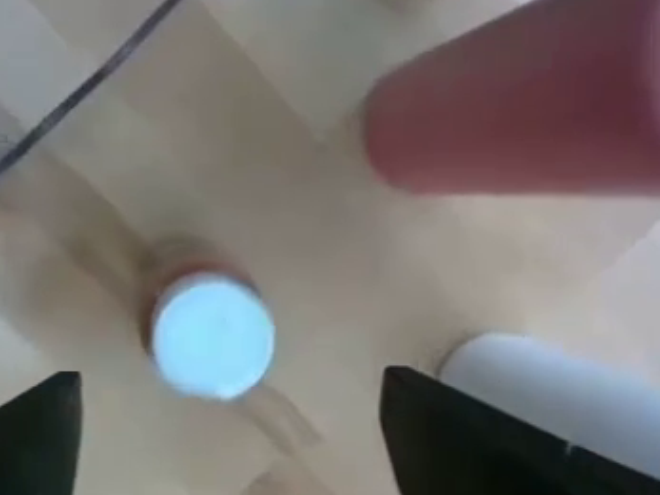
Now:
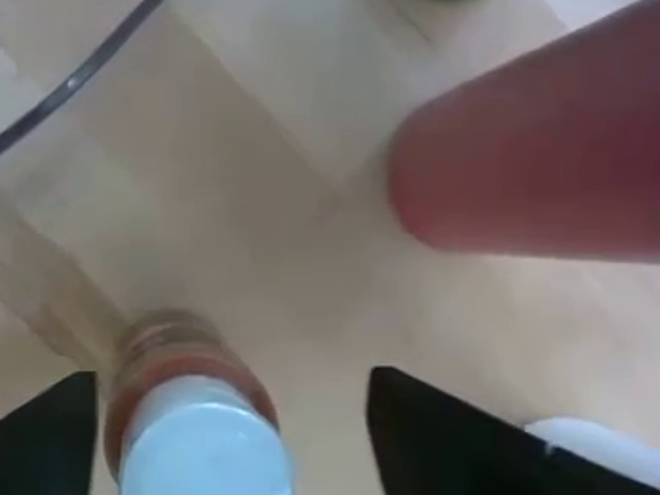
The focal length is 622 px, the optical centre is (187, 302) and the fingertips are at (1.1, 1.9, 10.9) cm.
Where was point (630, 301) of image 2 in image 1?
[565, 236]
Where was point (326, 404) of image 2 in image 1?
[311, 316]
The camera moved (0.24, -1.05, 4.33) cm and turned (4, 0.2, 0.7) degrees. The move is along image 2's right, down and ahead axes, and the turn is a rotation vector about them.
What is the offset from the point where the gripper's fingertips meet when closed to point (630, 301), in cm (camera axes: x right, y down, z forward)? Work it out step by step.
In image 1: (565, 236)
Lens distortion: small
With the camera's turn undone = (565, 236) rotated by (-4, -0.2, -0.7) degrees = (560, 275)
Parallax in x = 560 − 630 = -70 px
Pixels from centre = 560 − 187 = 373 px
Depth = (focal length × move right − pixels from centre × move ahead) / parallax = (622 × 0.24 − 373 × 4.33) / (-70) = (149.28 − 1615.09) / (-70) = -1465.81 / (-70) = 20.9 cm
Right of the camera = (x − centre x) × depth / focal length = (630 − 187) × 20.9 / 622 = 14.9 cm
Down from the camera = (y − centre y) × depth / focal length = (301 − 302) × 20.9 / 622 = 0.0 cm
From the fingertips = (right, down, depth) − fingertips = (14.9, 0.0, 20.9) − (1.1, 1.9, 10.9) = (13.8, -1.9, 10.0) cm
Between the fingers? no
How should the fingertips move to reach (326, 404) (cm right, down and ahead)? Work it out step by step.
In image 1: (311, 316)
Lens distortion: small
With the camera's turn undone = (311, 316) rotated by (-4, -0.2, -0.7) degrees = (310, 358)
Parallax in y = 358 − 404 = -46 px
Pixels from centre = 358 − 302 = 56 px
Depth = (focal length × move down − pixels from centre × move ahead) / parallax = (622 × (-1.05) − 56 × 4.33) / (-46) = (-653.1 − 242.48) / (-46) = -895.58 / (-46) = 19.5 cm
Right of the camera = (x − centre x) × depth / focal length = (326 − 187) × 19.5 / 622 = 4.4 cm
Down from the camera = (y − centre y) × depth / focal length = (404 − 302) × 19.5 / 622 = 3.2 cm
From the fingertips = (right, down, depth) − fingertips = (4.4, 3.2, 19.5) − (1.1, 1.9, 10.9) = (3.3, 1.3, 8.6) cm
Between the fingers? no
